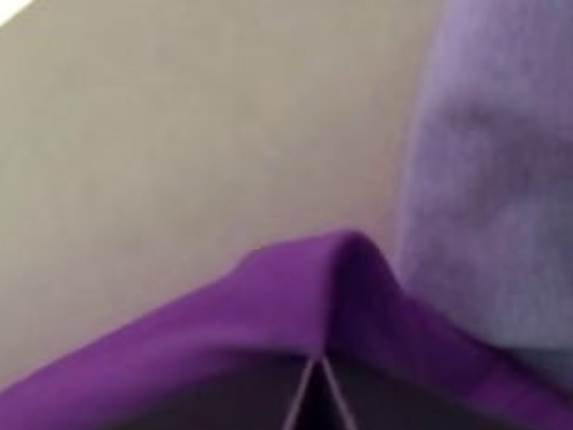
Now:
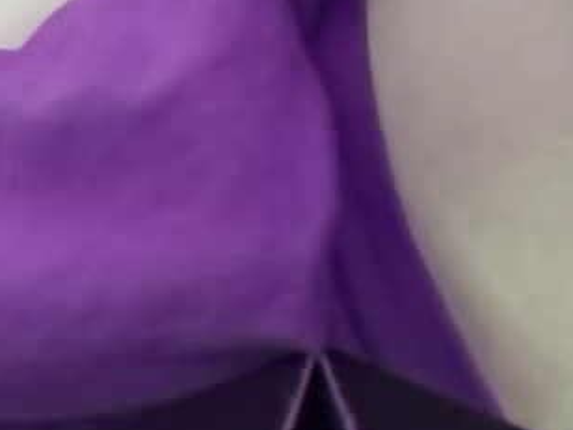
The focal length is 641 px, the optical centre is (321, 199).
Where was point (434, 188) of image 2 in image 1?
out of view
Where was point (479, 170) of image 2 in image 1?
out of view
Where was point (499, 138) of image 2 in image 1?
out of view
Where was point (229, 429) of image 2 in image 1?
on the gripper
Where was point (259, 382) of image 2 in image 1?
on the gripper
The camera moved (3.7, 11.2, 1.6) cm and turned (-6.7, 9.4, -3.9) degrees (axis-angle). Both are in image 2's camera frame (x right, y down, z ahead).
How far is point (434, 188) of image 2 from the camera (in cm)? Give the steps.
In image 1: out of view, so can't triangulate
Depth ≈ 15.6 cm
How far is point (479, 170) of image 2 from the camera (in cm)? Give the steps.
In image 1: out of view, so can't triangulate
Depth ≈ 15.3 cm
